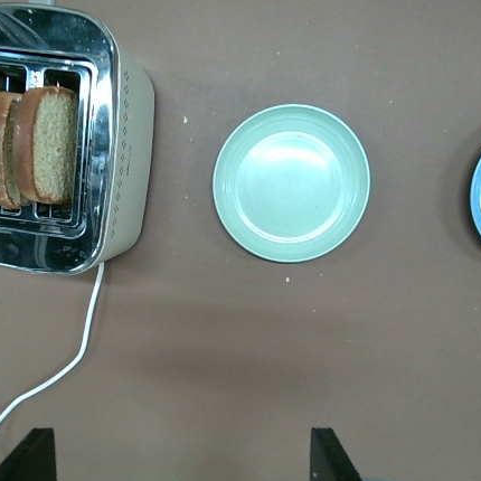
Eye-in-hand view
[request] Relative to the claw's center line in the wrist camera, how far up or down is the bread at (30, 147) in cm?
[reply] Nudge it 15.2 cm up.
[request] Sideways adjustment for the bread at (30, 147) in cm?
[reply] 14.5 cm left.
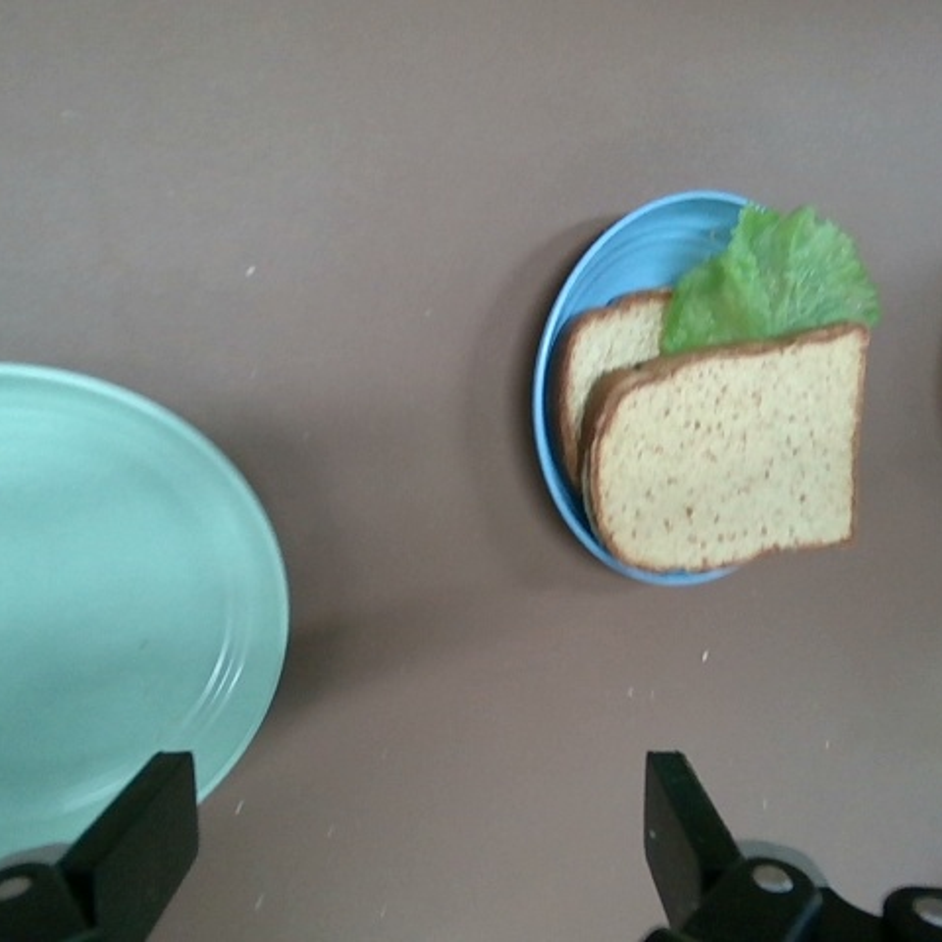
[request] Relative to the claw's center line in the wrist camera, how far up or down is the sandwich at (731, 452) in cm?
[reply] Nudge it 5.7 cm up.
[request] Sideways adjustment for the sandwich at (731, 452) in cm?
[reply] 13.4 cm right.
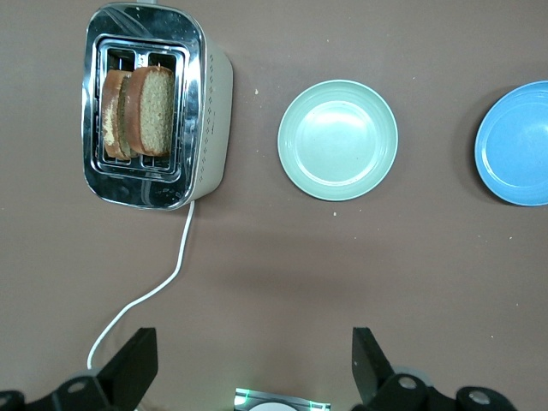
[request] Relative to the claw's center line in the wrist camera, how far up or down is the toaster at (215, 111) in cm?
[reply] Nudge it 17.3 cm up.
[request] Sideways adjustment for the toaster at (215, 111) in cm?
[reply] 7.8 cm left.
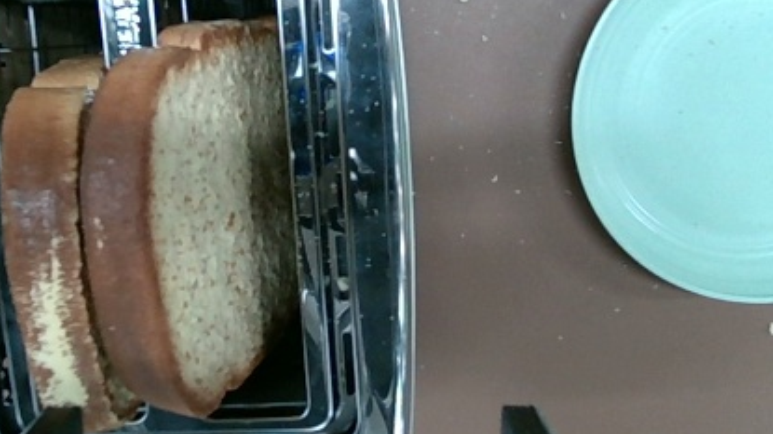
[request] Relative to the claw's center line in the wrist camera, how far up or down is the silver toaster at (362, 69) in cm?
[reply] Nudge it 8.1 cm up.
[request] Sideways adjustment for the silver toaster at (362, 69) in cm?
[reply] 1.7 cm right.
